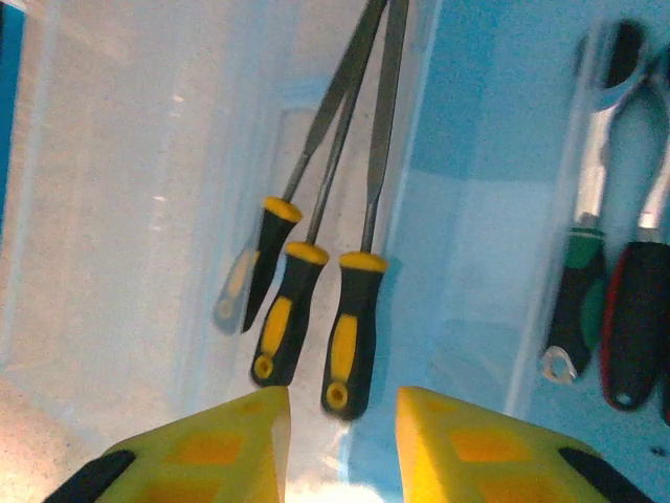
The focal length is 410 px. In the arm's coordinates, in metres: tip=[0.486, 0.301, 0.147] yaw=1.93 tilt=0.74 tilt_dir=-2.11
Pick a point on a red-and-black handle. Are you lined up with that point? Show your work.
Red-and-black handle: pixel (633, 326)
Going straight down, the gripper lands at: (468, 346)
Gap right in the picture ≈ 0.068 m
Gap up in the picture ≈ 0.012 m
Picture right, in the arm's axes = (cos(yaw), sin(yaw)) = (cos(1.93), sin(1.93)) = (-0.352, 0.936)
Picture up, in the arm's axes = (-sin(yaw), cos(yaw)) = (-0.936, -0.352)
Move = gap right · picture right + gap up · picture up = 0.068 · (-0.352, 0.936) + 0.012 · (-0.936, -0.352) = (-0.035, 0.059) m
Target = tip + move = (0.486, 0.301) + (-0.035, 0.059) = (0.451, 0.360) m
Length of the move = √((-0.035)² + 0.059²) = 0.069 m
Lined up (within 0.02 m)? 0.069 ≥ 0.02, so no
